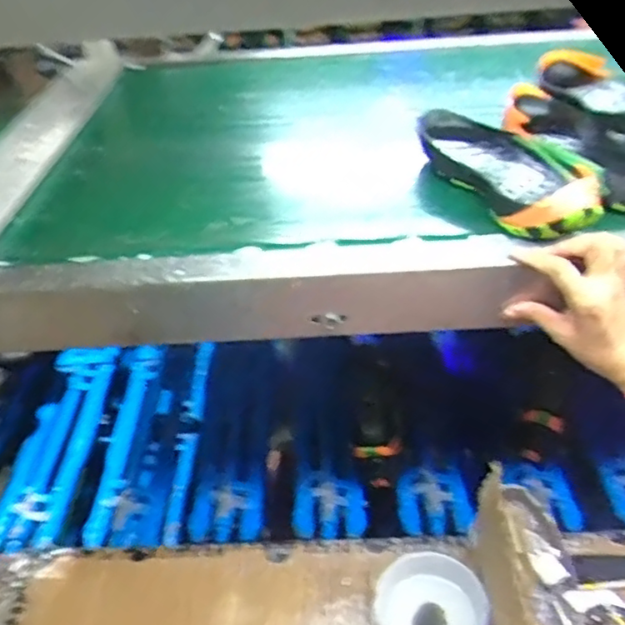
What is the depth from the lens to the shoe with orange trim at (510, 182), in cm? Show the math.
Opposite edges: (416, 130), (604, 215)
True span parallel to the image plane ≈ 21.3 cm
Span in pixels = √((604 - 416)² + (215 - 130)²) = 206 px
Focal length ≈ 640 px
Distance = focal length · true span / span in pixels = 640 · 21.3 / 206 = 66.2 cm
